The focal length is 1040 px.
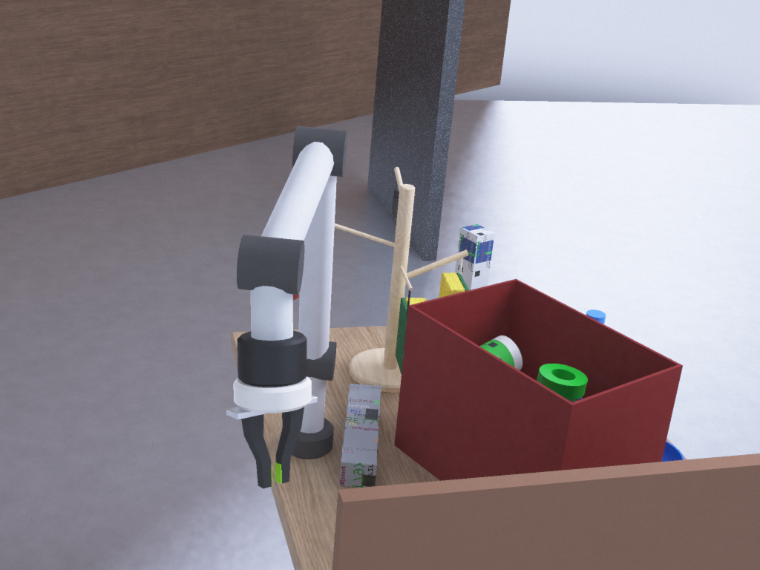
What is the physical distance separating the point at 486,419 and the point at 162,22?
11.579 ft

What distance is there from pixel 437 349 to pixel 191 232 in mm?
2680

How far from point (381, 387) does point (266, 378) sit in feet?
2.099

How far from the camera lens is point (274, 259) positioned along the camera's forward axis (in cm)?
97.8

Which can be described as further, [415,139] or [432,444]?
[415,139]

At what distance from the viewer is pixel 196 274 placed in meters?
3.556

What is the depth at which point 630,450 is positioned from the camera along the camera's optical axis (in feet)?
4.256

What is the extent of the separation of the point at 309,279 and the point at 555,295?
2.454 m

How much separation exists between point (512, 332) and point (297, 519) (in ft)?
1.429

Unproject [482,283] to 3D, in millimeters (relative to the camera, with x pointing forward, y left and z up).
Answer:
(1785, -176, 3)

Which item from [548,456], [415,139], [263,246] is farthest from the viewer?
[415,139]

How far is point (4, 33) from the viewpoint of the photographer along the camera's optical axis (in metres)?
3.863

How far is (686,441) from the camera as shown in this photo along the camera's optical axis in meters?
2.809

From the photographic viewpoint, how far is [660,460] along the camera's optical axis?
1.351 m

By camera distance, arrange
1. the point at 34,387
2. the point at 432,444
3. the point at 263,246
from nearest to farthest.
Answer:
the point at 263,246
the point at 432,444
the point at 34,387

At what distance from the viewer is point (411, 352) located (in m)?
1.410

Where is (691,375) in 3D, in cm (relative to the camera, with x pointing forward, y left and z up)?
(317.0, -94.7, -27.4)

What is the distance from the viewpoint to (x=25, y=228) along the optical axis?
381.1 cm

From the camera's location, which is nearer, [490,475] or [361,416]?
[490,475]

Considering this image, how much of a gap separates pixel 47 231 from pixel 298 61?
1.826 m

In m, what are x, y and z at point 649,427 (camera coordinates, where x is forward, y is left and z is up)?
(1.304, -0.336, -0.179)

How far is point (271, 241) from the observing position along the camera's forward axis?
98.9cm

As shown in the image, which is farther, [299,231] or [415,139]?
[415,139]
